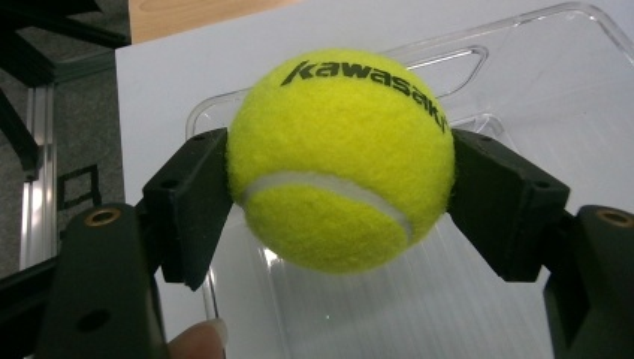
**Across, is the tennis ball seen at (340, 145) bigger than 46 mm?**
Yep

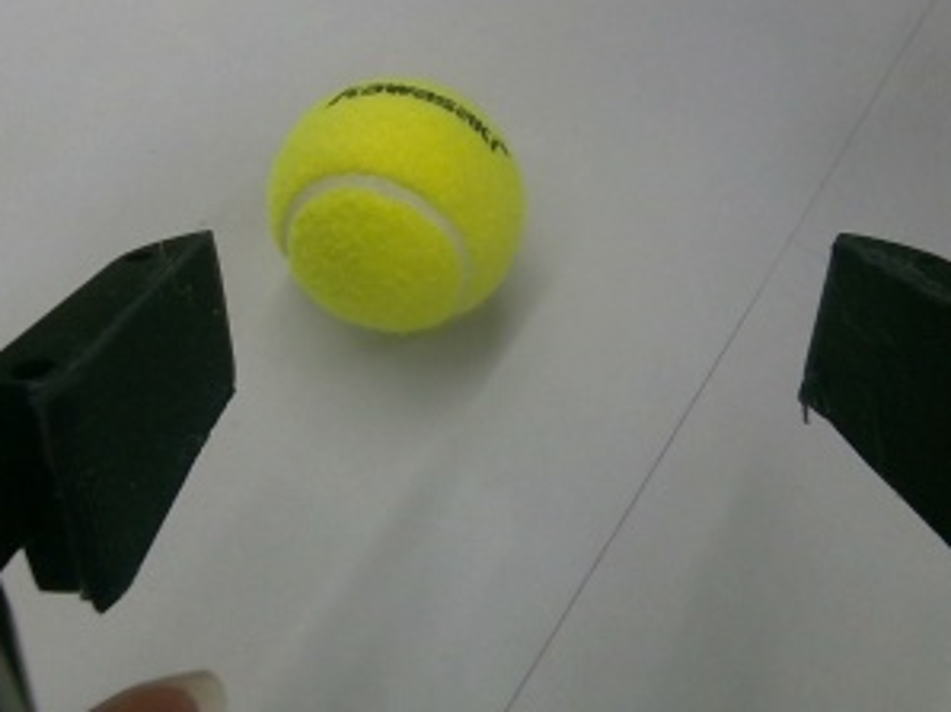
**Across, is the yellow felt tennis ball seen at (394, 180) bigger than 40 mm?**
Yep

